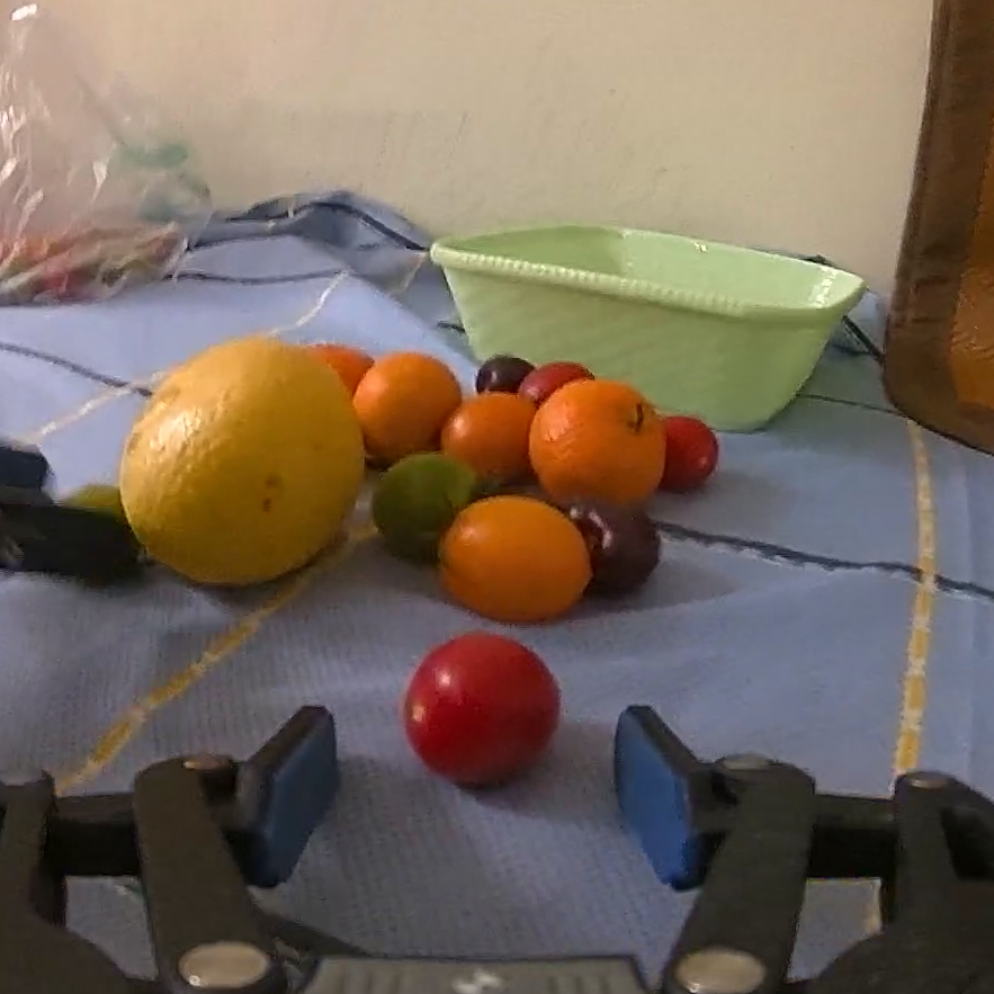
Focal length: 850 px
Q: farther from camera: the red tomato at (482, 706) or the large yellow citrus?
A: the large yellow citrus
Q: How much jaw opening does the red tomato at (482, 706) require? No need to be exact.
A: 3 centimeters
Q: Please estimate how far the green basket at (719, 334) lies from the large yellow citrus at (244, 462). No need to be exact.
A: 18 centimeters
